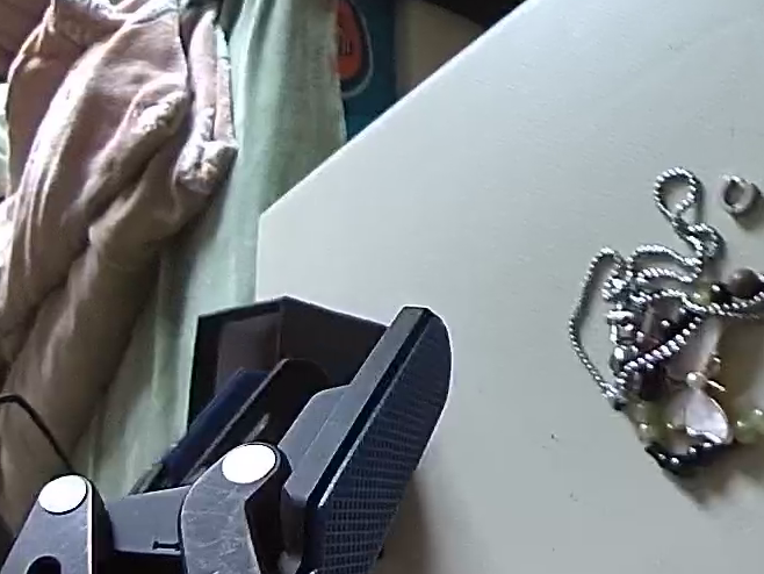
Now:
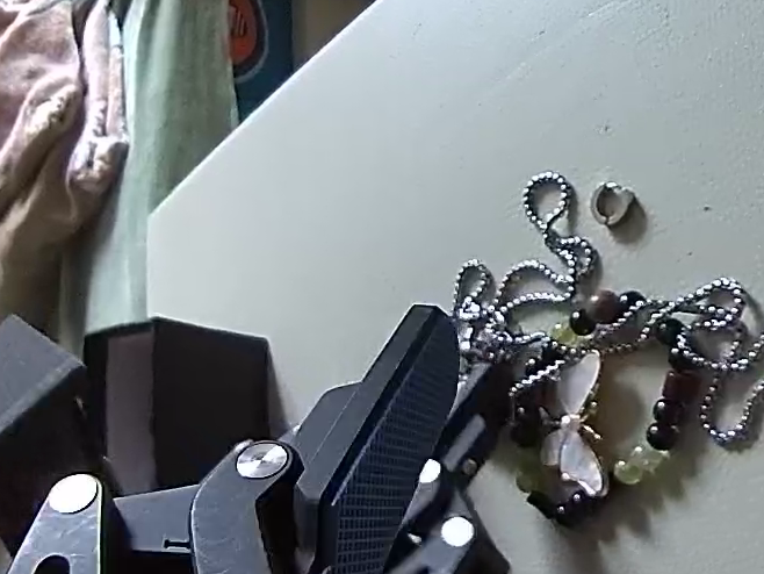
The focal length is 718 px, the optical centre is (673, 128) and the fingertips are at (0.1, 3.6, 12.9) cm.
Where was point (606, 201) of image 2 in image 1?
[732, 193]
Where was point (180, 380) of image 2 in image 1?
[305, 356]
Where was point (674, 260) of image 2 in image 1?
out of view
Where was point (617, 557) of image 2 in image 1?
[730, 504]
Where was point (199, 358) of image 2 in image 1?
[322, 338]
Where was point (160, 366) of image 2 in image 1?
[288, 342]
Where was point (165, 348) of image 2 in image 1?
[293, 326]
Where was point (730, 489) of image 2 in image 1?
out of view
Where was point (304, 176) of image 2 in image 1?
[433, 176]
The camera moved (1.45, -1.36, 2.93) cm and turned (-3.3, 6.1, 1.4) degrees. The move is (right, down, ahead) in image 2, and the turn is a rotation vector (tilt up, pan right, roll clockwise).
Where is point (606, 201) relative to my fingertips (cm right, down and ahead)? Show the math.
Same point in image 1: (732, 193)
Lens distortion: small
Without the rotation = (732, 193) rotated by (3.3, -6.1, -1.4) degrees = (656, 151)
Shift in x = 656 - 606 = 50 px
Pixels from centre = 656 - 673 = -17 px
Depth = (focal length * move right - pixels from centre * move ahead) / shift = (718 * 1.45 - (-17) * 2.93) / 50 = (1041.1 - (-49.81)) / 50 = 1090.91 / 50 = 21.8 cm
Right of the camera = (x - centre x) * depth / focal length = (606 - 673) * 21.8 / 718 = -2.0 cm
Down from the camera = (y - centre y) * depth / focal length = (201 - 128) * 21.8 / 718 = 2.2 cm
From the fingertips = (right, down, depth) - fingertips = (-2.0, 2.2, 21.8) - (0.1, 3.6, 12.9) = (-2.1, -1.4, 8.9) cm
Between the fingers? no
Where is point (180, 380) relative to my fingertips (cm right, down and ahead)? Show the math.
Same point in image 1: (305, 356)
Lens distortion: too large to triangulate
Estimated depth ~ 22.3 cm
Right of the camera ~ -19.6 cm
Down from the camera ~ 10.0 cm
From the fingertips = (right, down, depth) - fingertips = (-19.6, 10.0, 22.3) - (0.1, 3.6, 12.9) = (-19.7, 6.4, 9.4) cm
Between the fingers? no
